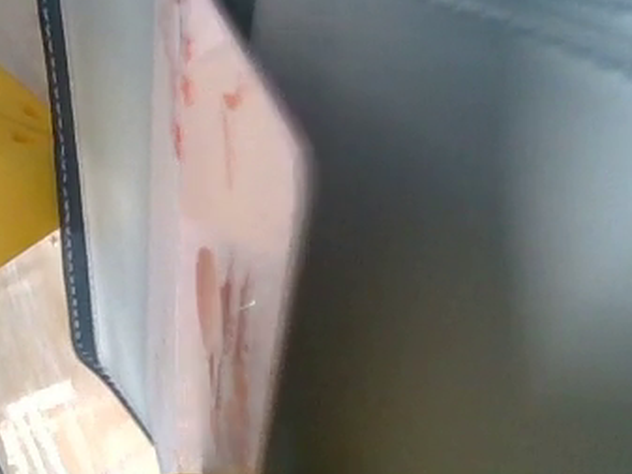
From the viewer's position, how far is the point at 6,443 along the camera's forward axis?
297 mm

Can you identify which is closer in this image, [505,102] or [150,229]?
[505,102]

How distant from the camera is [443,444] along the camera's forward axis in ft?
0.27

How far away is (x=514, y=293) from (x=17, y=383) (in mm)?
229

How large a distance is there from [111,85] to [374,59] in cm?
5.8

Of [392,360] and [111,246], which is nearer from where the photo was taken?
[392,360]

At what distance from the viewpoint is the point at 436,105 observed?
0.237 feet

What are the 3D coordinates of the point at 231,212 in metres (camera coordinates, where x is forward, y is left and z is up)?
(0.079, 0.009, 0.003)

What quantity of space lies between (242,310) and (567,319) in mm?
31

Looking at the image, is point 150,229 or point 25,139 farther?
point 25,139

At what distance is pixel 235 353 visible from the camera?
80 mm

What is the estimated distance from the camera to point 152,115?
0.11m

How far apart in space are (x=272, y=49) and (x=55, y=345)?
0.15m

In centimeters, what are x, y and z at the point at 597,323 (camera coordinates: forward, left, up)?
(6.5, -2.3, -0.7)

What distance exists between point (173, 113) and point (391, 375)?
42 mm

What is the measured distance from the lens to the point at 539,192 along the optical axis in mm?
67

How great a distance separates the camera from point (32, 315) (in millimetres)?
219

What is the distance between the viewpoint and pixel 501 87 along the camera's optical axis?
0.07 metres

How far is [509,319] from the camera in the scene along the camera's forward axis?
0.237 ft

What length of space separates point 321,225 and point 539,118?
31 millimetres

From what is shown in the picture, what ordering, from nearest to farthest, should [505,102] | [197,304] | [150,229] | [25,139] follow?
[505,102], [197,304], [150,229], [25,139]

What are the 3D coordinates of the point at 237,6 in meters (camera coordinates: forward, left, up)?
(0.090, 0.010, 0.028)

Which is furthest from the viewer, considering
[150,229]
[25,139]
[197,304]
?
[25,139]
